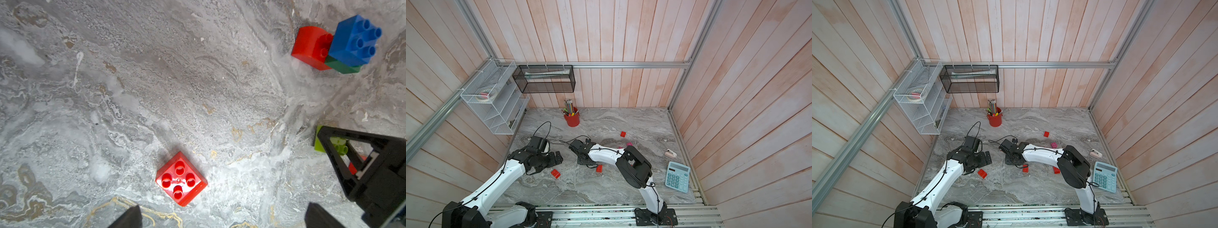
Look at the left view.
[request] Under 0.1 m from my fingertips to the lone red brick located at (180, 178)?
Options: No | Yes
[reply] Yes
